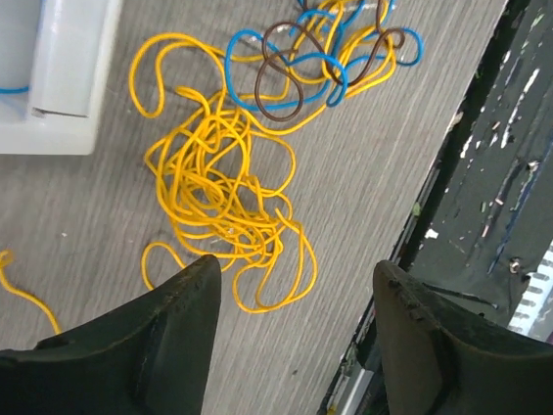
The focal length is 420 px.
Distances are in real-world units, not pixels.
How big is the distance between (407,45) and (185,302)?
187mm

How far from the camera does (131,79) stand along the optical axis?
0.625ft

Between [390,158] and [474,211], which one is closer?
[390,158]

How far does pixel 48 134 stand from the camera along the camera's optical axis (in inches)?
6.14

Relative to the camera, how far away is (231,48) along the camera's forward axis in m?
0.194

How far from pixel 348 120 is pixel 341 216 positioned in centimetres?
5.5

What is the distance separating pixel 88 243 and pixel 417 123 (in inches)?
7.40

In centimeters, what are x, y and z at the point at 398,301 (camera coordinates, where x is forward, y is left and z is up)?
(10.5, -3.1, -2.4)

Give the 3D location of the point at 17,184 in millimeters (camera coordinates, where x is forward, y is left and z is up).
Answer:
(200, 118, 10)

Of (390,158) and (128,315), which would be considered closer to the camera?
(128,315)

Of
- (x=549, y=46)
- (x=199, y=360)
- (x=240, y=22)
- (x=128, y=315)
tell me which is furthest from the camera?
(x=549, y=46)

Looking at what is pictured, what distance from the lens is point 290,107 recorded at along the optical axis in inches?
8.63

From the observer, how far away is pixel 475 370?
0.193 ft

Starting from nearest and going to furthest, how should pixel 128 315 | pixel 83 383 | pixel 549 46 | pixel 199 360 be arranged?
pixel 83 383
pixel 128 315
pixel 199 360
pixel 549 46

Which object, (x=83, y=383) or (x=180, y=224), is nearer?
(x=83, y=383)

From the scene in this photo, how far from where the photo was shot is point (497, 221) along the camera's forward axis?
27.1cm

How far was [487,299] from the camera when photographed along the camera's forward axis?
0.287 meters

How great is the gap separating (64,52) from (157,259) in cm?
11.1

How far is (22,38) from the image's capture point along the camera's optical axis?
181mm

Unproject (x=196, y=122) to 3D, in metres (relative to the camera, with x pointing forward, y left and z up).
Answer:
(0.211, 0.039, 0.041)

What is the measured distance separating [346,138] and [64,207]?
0.483ft

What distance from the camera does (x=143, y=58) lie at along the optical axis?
19.7 cm

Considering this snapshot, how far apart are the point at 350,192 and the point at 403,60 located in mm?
77
